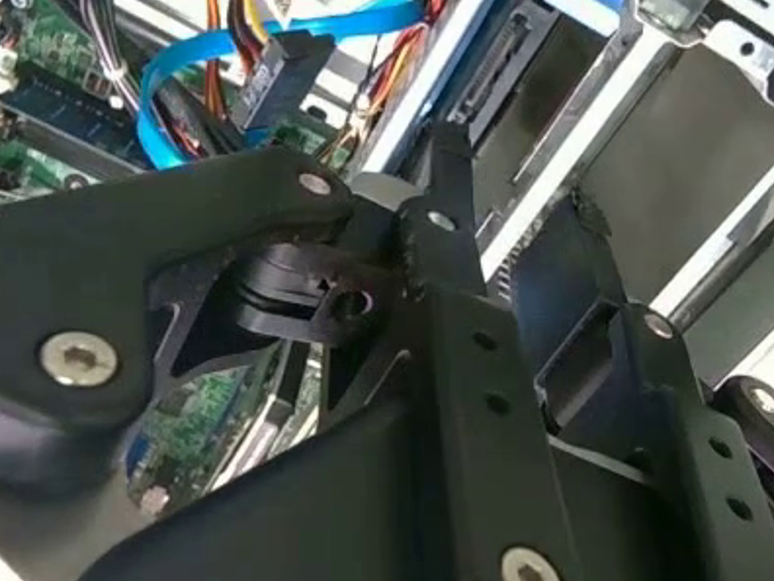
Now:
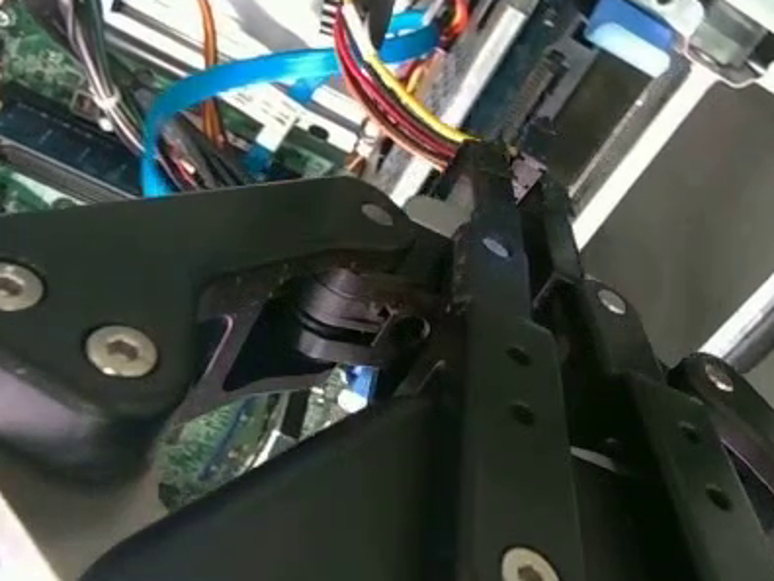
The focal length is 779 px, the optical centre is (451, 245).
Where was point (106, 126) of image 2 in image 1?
[116, 103]
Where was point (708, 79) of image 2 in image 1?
[659, 40]
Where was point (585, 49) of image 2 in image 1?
[545, 12]
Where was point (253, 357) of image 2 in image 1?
on the gripper
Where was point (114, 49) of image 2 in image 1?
[125, 31]
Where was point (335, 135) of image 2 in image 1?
[331, 115]
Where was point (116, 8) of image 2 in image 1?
out of view
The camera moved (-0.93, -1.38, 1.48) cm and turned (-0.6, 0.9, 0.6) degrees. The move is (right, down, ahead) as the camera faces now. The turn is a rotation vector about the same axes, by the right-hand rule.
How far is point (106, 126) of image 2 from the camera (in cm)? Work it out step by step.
Match in image 1: (116, 103)
Lens distortion: small
Corrected for the turn = (116, 103) rotated by (0.6, -0.9, -0.6) degrees = (99, 97)
Disparity in y = 97 − 126 = -29 px
Pixels from centre = 97 − 245 = -148 px
Depth = (focal length × move down − pixels from centre × move ahead) ÷ disparity = (779 × (-1.38) − (-148) × 1.48) ÷ (-29) = (-1075.02 − (-219.04)) ÷ (-29) = -855.98 ÷ (-29) = 29.5 cm
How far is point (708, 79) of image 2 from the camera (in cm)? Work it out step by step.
Match in image 1: (659, 40)
Lens distortion: small
Corrected for the turn = (659, 40) rotated by (0.6, -0.9, -0.6) degrees = (644, 30)
Disparity in x = 644 − 708 = -64 px
Pixels from centre = 644 − 451 = 193 px
Depth = (focal length × move right − pixels from centre × move ahead) ÷ disparity = (779 × (-0.93) − 193 × 1.48) ÷ (-64) = (-724.47 − 285.64) ÷ (-64) = -1010.11 ÷ (-64) = 15.8 cm
